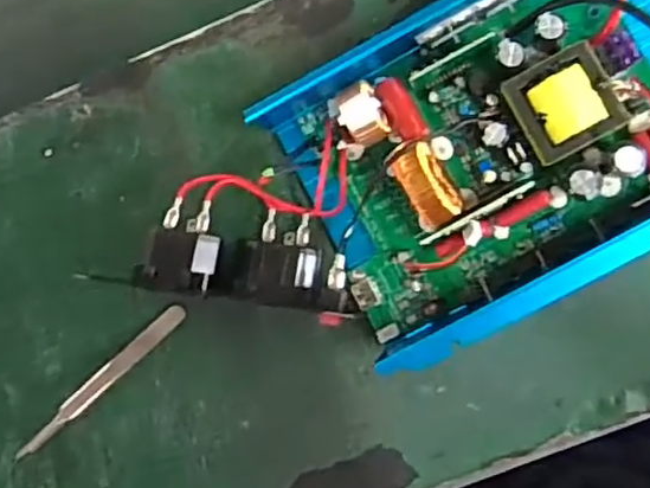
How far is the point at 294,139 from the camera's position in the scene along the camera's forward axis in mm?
378

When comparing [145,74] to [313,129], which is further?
[145,74]

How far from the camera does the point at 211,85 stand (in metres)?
0.400

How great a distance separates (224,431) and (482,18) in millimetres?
264

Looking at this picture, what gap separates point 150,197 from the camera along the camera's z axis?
0.417m

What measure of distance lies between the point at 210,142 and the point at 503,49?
174 millimetres

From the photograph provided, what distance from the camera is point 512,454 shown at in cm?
37.4

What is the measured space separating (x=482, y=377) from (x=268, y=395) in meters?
0.119

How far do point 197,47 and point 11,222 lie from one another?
5.89 inches

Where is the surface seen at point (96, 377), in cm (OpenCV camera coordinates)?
(-12.4, 7.2, 42.2)

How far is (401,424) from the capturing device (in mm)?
388

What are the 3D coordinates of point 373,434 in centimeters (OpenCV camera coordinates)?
(2.7, 10.1, 39.2)

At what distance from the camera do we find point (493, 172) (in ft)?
1.108

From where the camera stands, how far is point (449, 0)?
0.329 meters

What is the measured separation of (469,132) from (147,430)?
246 millimetres

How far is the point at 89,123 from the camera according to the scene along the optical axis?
0.421 m

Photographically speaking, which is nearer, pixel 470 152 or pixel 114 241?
pixel 470 152

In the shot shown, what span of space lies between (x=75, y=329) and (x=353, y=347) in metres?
0.162

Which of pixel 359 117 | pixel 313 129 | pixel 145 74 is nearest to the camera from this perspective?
pixel 359 117

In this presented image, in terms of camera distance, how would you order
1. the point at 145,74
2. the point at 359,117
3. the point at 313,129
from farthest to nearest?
the point at 145,74 > the point at 313,129 > the point at 359,117

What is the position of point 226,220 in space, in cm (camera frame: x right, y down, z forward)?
(-5.3, -1.4, 40.4)

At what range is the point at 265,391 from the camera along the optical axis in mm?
409

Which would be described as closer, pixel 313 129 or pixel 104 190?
pixel 313 129
